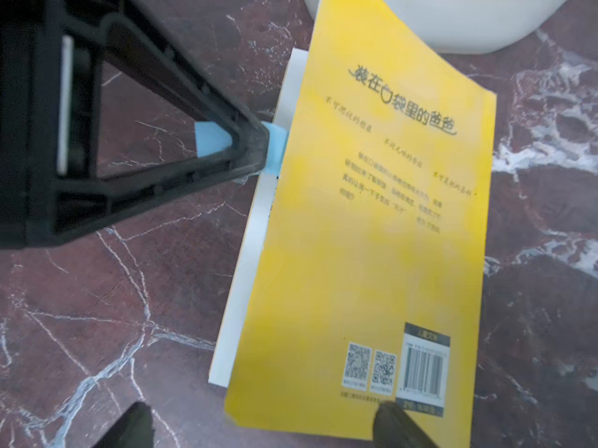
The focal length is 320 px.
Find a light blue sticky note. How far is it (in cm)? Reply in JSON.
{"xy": [276, 148], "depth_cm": 13.5}
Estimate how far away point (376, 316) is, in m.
0.153
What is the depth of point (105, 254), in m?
0.201
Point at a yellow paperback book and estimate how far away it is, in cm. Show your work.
Pixel: (365, 253)
Opposite edges: (346, 438), (400, 21)
Size in pixels = √((400 − 346)² + (438 − 21)²) = 420 px
True size ≈ 20.4 cm
Depth = focal length × true size / size in pixels = 320 × 20.4 / 420 = 15.5 cm
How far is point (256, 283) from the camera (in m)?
0.126
